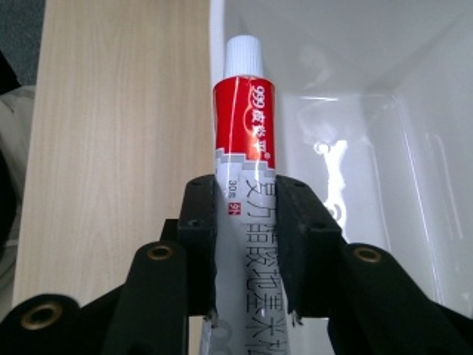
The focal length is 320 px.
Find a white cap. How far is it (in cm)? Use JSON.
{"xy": [244, 58], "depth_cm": 11.1}
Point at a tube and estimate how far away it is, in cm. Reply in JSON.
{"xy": [249, 332], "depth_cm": 7.8}
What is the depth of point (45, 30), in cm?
32.4
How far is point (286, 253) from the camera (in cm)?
8.2
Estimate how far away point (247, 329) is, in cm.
7.8
